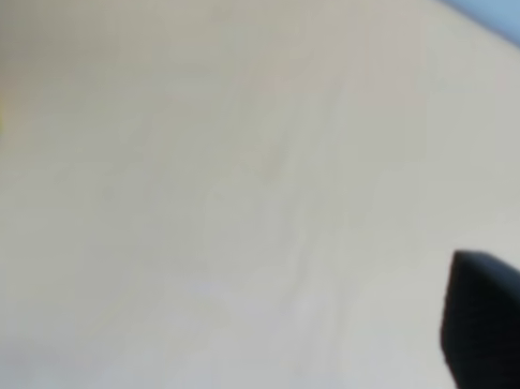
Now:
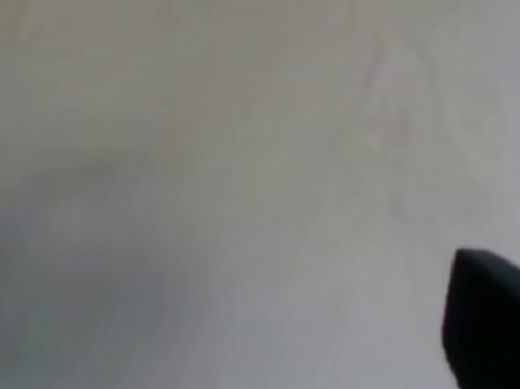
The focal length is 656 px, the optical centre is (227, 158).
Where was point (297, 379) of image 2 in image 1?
out of view
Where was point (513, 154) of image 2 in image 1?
out of view
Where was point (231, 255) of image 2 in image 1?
out of view
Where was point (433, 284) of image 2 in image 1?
out of view
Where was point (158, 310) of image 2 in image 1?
out of view
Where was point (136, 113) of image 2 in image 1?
[69, 356]
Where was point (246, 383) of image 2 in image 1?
out of view
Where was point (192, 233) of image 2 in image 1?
out of view
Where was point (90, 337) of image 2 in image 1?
out of view
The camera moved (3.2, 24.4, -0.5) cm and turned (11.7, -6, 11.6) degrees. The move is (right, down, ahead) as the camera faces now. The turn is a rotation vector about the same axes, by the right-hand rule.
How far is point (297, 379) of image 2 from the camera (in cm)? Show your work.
Same point in image 1: out of view, so can't triangulate
Depth by eye ≈ 32.9 cm
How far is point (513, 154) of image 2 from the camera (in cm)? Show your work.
Same point in image 1: out of view, so can't triangulate
Depth by eye ≈ 38.1 cm
